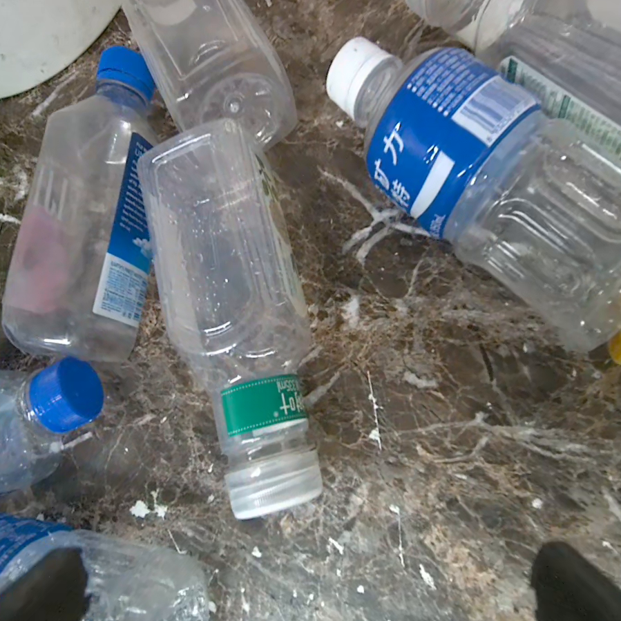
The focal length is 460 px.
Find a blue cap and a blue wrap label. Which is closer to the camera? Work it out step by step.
Blue cap: pixel (63, 388), depth ≈ 22.0 cm
Blue wrap label: pixel (455, 109), depth ≈ 17.5 cm
Comparison: 17.5 < 22.0
Answer: blue wrap label
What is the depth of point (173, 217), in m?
0.208
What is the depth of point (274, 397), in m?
0.192
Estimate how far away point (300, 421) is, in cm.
19.6
